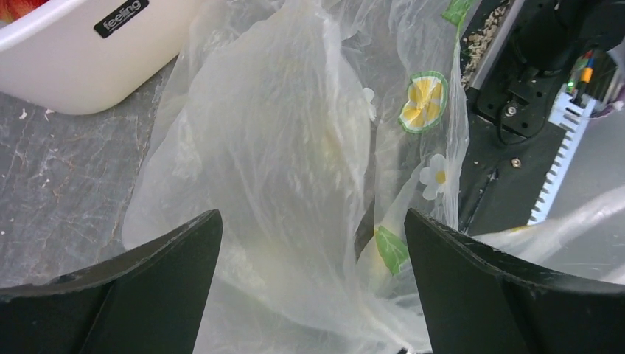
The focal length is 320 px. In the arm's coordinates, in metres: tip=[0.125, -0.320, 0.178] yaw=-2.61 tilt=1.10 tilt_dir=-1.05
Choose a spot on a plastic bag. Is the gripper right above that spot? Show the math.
Plastic bag: pixel (298, 69)
Where the gripper would land: (312, 234)
Offset right in the picture: about -0.006 m
Offset up in the picture: about 0.064 m
Picture right, in the arm's axes = (cos(yaw), sin(yaw)) = (cos(-2.61), sin(-2.61)) = (-0.862, -0.507)
Picture up, in the arm's axes = (-sin(yaw), cos(yaw)) = (0.507, -0.862)
Move = offset right * picture right + offset up * picture up = -0.006 * (-0.862, -0.507) + 0.064 * (0.507, -0.862) = (0.038, -0.052) m
Goal = tip + move = (0.125, -0.320) + (0.038, -0.052) = (0.163, -0.372) m
Length of the move = sqrt(0.038^2 + (-0.052)^2) = 0.064 m
Lined up (within 0.02 m)? 0.064 >= 0.02, so no
